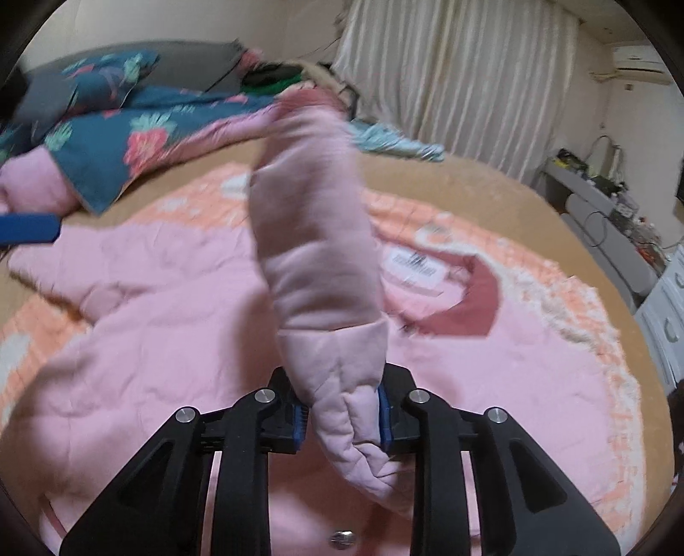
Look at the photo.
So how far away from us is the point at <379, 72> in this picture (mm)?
In camera coordinates, the point at <379, 72> has a depth of 1867 millimetres.
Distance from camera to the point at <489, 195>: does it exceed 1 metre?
No
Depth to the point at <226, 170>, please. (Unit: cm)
The point at <226, 170> appears at a camera distance of 55.3 centimetres.
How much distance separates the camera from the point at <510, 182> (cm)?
From where the picture was taken, the point at <510, 182> is about 109.7 centimetres away.
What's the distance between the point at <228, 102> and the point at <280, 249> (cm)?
A straight line from the point at <228, 102> to the point at <280, 249> would be 112.9 centimetres long.
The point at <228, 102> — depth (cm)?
Relative to the camera, the point at <228, 102> sits at a depth of 82.7 centimetres.
